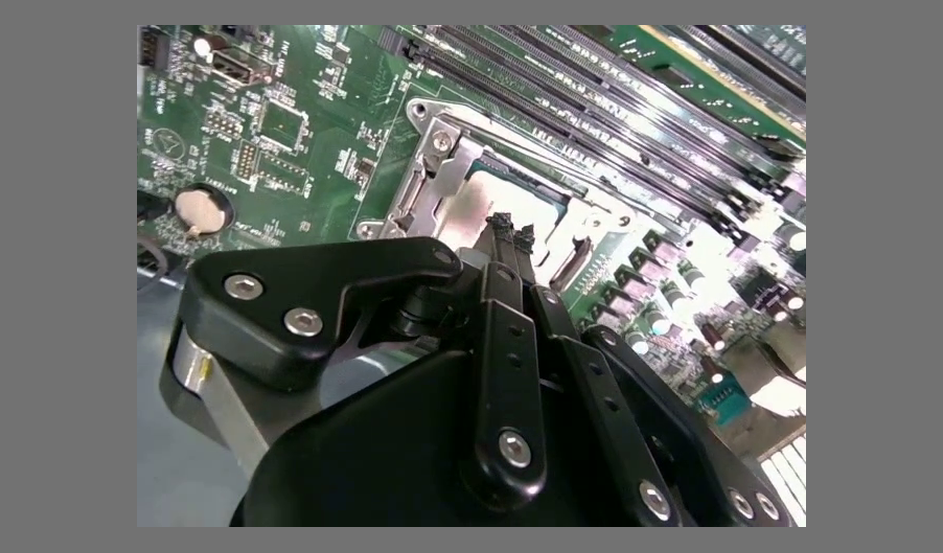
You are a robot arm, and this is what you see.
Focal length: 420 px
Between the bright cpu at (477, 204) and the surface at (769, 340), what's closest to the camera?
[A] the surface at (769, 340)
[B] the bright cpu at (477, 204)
[B] the bright cpu at (477, 204)

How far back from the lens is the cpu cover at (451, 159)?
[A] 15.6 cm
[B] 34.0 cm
[A] 15.6 cm

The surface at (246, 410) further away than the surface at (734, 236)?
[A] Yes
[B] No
[B] No

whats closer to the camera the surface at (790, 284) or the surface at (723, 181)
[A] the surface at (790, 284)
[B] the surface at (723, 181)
[B] the surface at (723, 181)

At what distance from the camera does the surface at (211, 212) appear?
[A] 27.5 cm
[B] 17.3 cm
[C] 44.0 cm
[B] 17.3 cm

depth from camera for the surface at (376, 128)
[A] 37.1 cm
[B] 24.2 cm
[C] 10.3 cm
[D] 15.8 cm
[D] 15.8 cm

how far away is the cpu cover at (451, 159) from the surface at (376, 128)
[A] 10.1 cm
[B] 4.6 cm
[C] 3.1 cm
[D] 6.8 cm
[C] 3.1 cm

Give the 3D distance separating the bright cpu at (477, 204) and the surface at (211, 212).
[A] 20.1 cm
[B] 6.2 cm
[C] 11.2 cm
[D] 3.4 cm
[C] 11.2 cm

